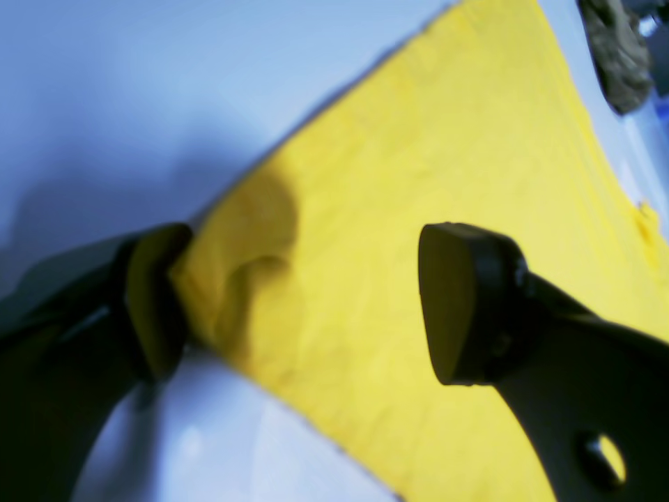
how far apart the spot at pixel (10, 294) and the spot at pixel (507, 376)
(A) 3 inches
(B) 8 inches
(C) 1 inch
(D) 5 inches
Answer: (D)
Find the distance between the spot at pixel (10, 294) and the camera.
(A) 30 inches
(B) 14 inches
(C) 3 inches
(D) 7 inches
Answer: (C)
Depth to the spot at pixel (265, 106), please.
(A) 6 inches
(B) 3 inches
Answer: (A)
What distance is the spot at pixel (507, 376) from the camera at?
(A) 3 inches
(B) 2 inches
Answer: (A)
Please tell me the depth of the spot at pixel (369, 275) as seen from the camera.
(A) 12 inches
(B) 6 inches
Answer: (B)
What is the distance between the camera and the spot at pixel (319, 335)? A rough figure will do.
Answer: 5 inches
